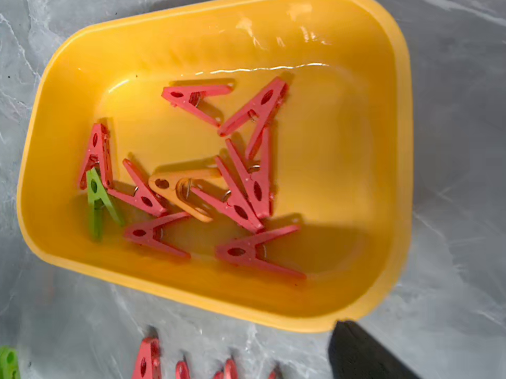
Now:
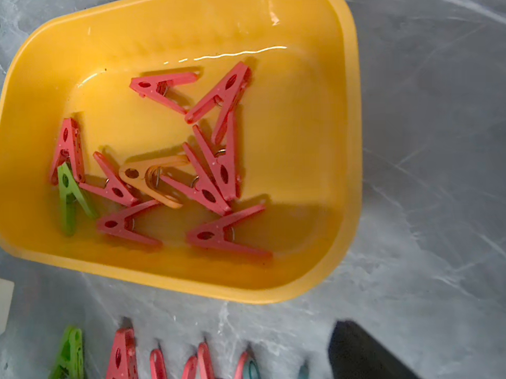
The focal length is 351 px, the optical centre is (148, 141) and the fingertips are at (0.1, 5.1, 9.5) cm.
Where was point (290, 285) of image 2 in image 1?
[327, 314]
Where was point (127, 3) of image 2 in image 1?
[165, 15]
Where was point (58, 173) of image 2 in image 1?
[86, 178]
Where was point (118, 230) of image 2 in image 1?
[146, 240]
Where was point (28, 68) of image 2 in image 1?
[61, 72]
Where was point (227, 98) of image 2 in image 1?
[262, 114]
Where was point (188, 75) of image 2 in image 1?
[221, 87]
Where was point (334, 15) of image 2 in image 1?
[383, 36]
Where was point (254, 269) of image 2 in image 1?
[286, 290]
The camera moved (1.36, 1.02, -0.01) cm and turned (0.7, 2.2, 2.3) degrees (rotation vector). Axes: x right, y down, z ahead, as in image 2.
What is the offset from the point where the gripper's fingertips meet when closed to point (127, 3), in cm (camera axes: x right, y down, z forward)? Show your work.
Same point in image 1: (165, 15)
Lens distortion: small
Corrected for the turn = (165, 15) rotated by (-0.7, -2.2, -2.3) degrees = (147, 20)
Shift in x = 147 - 127 = 20 px
Pixels from centre = 147 - 148 = -1 px
Depth = (focal length × move right - pixels from centre × move ahead) / shift = (351 × 1.36 - (-1) × (-0.01)) / 20 = (477.36 - 0.01) / 20 = 477.35 / 20 = 23.9 cm
Right of the camera ≈ -1.5 cm
Down from the camera ≈ -8.8 cm
Offset = (right, down, depth) - fingertips = (-1.5, -8.8, 23.9) - (0.1, 5.1, 9.5) = (-1.6, -13.9, 14.4) cm
Is that point where the fingertips would close? no
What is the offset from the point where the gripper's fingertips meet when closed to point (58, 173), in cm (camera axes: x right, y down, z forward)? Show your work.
Same point in image 1: (86, 178)
Lens distortion: small
Corrected for the turn = (86, 178) rotated by (-0.7, -2.2, -2.3) degrees = (74, 185)
Shift in x = 74 - 58 = 16 px
Pixels from centre = 74 - 148 = -74 px
Depth = (focal length × move right - pixels from centre × move ahead) / shift = (351 × 1.36 - (-74) × (-0.01)) / 16 = (477.36 - 0.74) / 16 = 476.62 / 16 = 29.8 cm
Right of the camera ≈ -7.7 cm
Down from the camera ≈ 2.5 cm
Offset = (right, down, depth) - fingertips = (-7.7, 2.5, 29.8) - (0.1, 5.1, 9.5) = (-7.8, -2.6, 20.3) cm
Is that point where the fingertips would close? no
